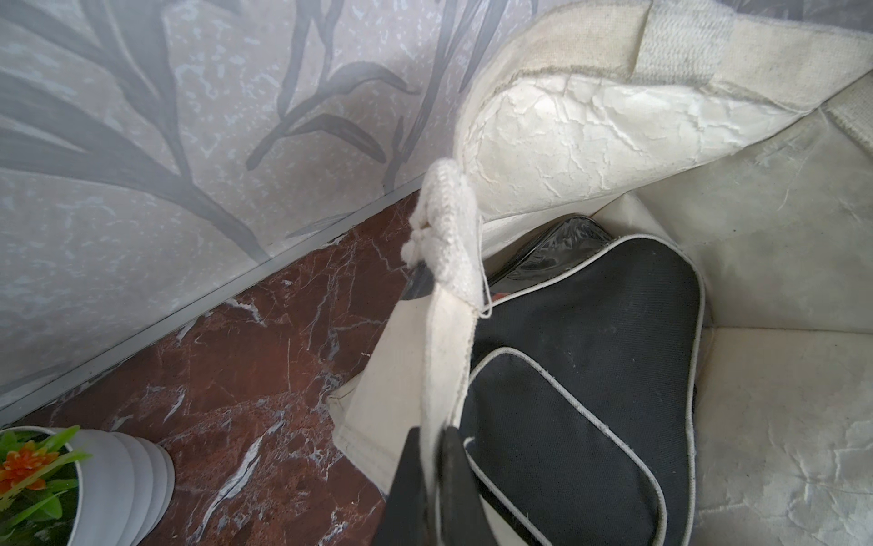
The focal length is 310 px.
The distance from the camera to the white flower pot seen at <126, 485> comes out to 26.1 cm.
